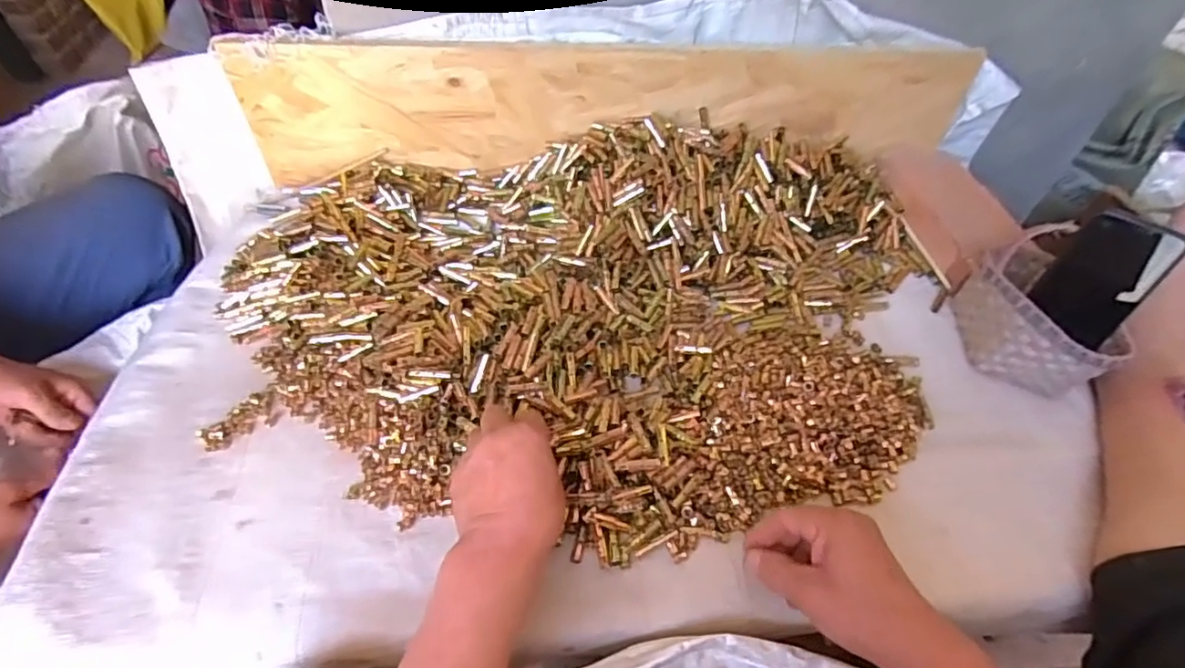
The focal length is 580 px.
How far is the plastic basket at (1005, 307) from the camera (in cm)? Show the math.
Edge pixels: (1000, 248), (1066, 392)
Physical span ≈ 16.1 cm
Apparent span = √((1066 − 1000)² + (392 − 248)²) = 158 px
Depth = focal length × physical span ÷ apparent span = 580 × 16.1 ÷ 158 = 59.1 cm
